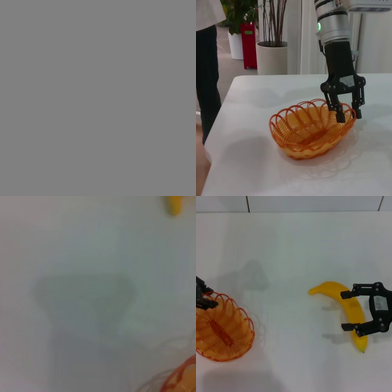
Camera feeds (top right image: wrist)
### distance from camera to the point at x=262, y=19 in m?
2.89 m

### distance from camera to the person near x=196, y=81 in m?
1.32 m

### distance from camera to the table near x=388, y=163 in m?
0.39 m

